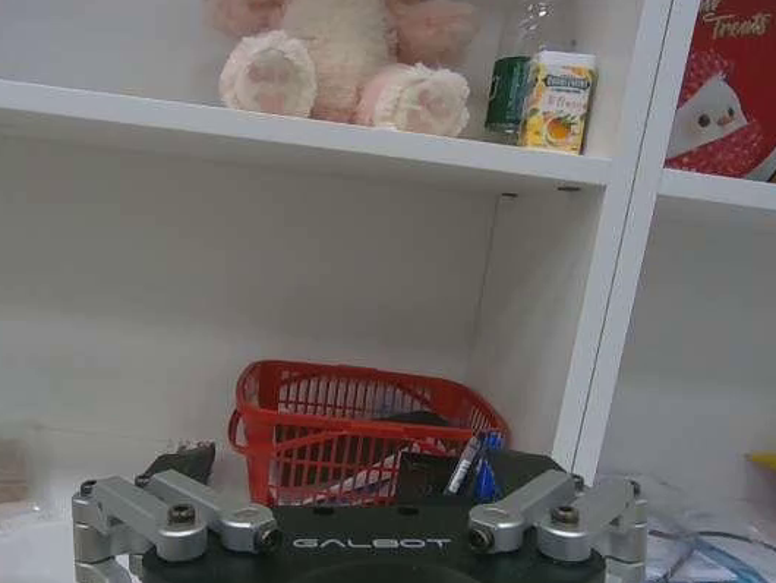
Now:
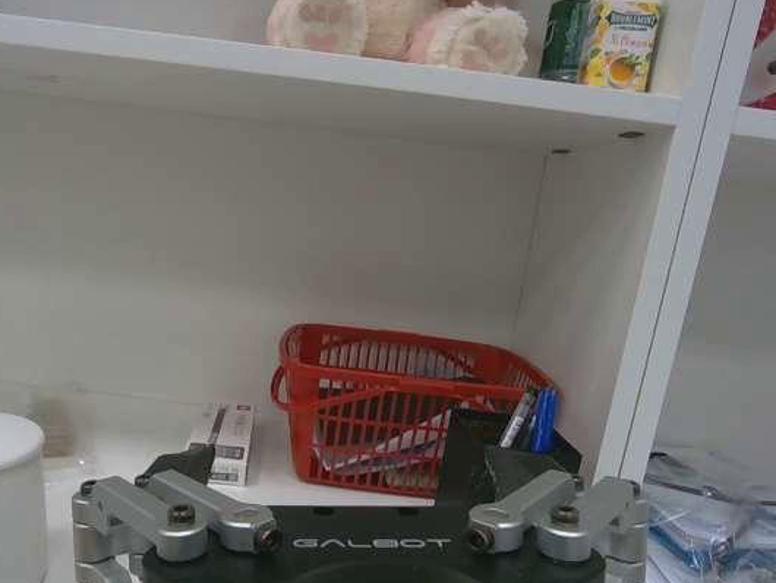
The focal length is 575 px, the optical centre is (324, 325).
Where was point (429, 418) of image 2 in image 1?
[382, 459]
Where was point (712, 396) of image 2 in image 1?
[659, 425]
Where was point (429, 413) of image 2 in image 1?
[382, 455]
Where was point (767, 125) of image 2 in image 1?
[690, 186]
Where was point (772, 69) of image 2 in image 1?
[702, 122]
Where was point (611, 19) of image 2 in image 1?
[547, 82]
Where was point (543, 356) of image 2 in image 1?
[495, 393]
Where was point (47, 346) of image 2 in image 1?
[5, 383]
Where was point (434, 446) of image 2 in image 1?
[387, 484]
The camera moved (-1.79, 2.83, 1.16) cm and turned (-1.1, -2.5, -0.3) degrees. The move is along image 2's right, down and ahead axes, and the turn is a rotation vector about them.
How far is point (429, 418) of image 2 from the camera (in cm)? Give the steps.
In image 1: (382, 459)
Lens distortion: small
With the camera's turn undone = (382, 459) rotated by (1.1, 2.5, 0.3) degrees = (406, 448)
Parallax in y = 448 - 418 = 30 px
Pixels from centre = 448 - 325 = 123 px
Depth = (focal length * move down - pixels from centre * move ahead) / parallax = (575 * 2.83 - 123 * 1.16) / 30 = (1627.25 - 142.68) / 30 = 1484.57 / 30 = 49.5 cm
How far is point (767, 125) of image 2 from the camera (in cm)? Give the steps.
In image 1: (690, 186)
Lens distortion: small
With the camera's turn undone = (690, 186) rotated by (1.1, 2.5, 0.3) degrees = (729, 172)
Parallax in y = 172 - 125 = 47 px
Pixels from centre = 172 - 325 = -153 px
Depth = (focal length * move down - pixels from centre * move ahead) / parallax = (575 * 2.83 - (-153) * 1.16) / 47 = (1627.25 - (-177.48)) / 47 = 1804.73 / 47 = 38.4 cm
